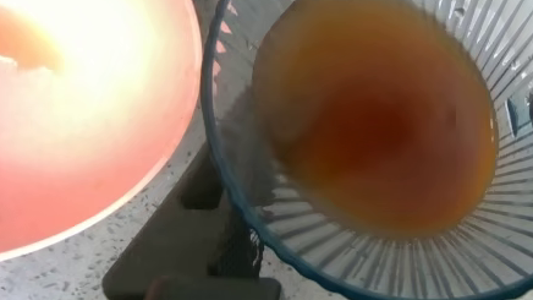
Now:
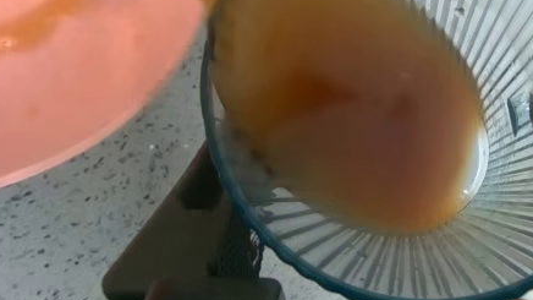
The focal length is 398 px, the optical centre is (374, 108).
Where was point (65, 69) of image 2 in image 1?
[118, 151]
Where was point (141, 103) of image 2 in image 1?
[159, 164]
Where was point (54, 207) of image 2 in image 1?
hidden
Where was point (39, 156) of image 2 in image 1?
[91, 213]
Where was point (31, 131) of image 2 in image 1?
[91, 198]
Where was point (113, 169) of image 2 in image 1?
hidden
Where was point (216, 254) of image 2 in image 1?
on the gripper
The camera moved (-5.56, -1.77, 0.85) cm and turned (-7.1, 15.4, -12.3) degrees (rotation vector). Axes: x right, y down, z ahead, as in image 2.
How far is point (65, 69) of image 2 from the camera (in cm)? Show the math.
Same point in image 1: (118, 151)
Lens distortion: small
Corrected for the turn = (118, 151) rotated by (7.1, -15.4, 12.3) degrees = (-70, 23)
Shift in x = -70 - 65 = -135 px
Pixels from centre = -70 - 374 = -444 px
Depth = (focal length * move right - pixels from centre * move ahead) / shift = (398 * (-5.56) - (-444) * 0.85) / (-135) = (-2212.88 - (-377.4)) / (-135) = -1835.48 / (-135) = 13.6 cm
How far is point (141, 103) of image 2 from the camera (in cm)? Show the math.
Same point in image 1: (159, 164)
Lens distortion: small
Corrected for the turn = (159, 164) rotated by (7.1, -15.4, 12.3) degrees = (-9, 51)
Shift in x = -9 - 141 = -150 px
Pixels from centre = -9 - 374 = -383 px
Depth = (focal length * move right - pixels from centre * move ahead) / shift = (398 * (-5.56) - (-383) * 0.85) / (-150) = (-2212.88 - (-325.55)) / (-150) = -1887.33 / (-150) = 12.6 cm
